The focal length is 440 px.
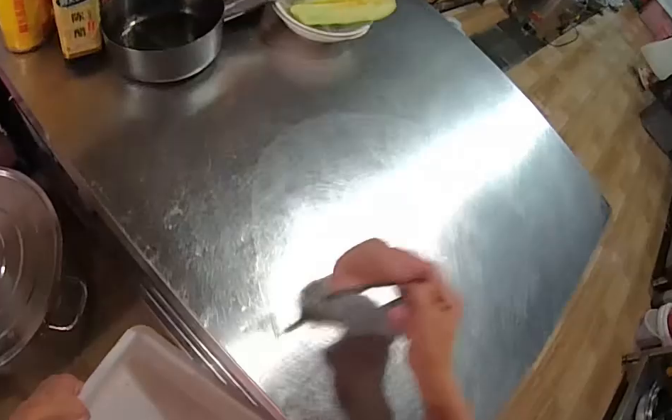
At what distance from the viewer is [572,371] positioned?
1599 millimetres

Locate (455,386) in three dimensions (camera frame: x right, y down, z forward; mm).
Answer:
(121, 168, 391)

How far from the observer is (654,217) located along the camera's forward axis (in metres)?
2.347

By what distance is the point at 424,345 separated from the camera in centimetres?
40.5

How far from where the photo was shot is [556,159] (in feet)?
2.659

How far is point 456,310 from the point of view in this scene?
1.389 feet

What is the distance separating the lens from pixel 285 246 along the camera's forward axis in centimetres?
52.8

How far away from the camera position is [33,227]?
718 millimetres

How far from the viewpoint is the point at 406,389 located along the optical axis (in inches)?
19.52

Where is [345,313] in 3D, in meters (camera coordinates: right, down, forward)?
(0.012, 0.125, 0.518)

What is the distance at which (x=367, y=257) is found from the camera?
462mm

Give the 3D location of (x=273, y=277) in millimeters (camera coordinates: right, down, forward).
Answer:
(-73, 79, 505)
